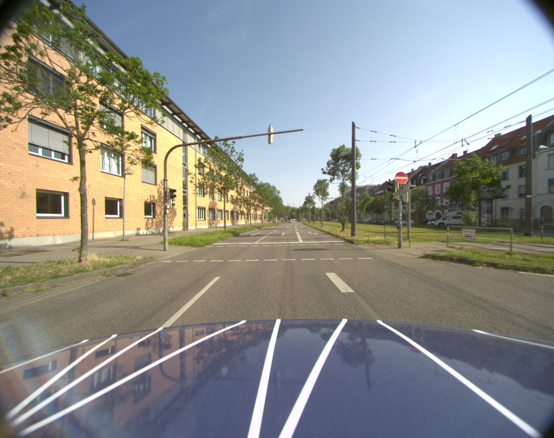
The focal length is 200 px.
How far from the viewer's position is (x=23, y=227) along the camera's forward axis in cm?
992

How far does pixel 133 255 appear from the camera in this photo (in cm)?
923

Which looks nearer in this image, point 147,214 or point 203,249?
point 203,249

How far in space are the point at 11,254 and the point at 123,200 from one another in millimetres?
7764

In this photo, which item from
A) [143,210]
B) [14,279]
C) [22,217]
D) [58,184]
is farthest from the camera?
[143,210]

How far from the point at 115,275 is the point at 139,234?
1312cm

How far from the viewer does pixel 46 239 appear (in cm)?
1084

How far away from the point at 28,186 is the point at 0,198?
117cm

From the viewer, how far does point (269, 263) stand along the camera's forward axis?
744cm

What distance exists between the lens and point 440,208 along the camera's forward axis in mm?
48536

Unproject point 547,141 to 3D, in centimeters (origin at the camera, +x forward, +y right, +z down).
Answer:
(2812, 3909, -1110)

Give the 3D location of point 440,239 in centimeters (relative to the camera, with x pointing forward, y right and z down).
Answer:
(1236, 1039, 133)

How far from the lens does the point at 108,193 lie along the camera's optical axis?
1450 cm

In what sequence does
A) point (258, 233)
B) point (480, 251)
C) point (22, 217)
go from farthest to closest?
point (258, 233)
point (22, 217)
point (480, 251)

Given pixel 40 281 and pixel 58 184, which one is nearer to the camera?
pixel 40 281

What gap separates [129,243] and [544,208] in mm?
52130

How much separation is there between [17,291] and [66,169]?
35.7 feet

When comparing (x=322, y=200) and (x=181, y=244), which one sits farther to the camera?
(x=322, y=200)

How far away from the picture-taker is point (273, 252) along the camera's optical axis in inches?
386

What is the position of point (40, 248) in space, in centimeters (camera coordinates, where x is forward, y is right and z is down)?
(1047, -1254, 155)

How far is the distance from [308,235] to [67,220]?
16.9 metres

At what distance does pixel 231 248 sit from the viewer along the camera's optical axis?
38.6ft

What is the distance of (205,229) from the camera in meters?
27.9
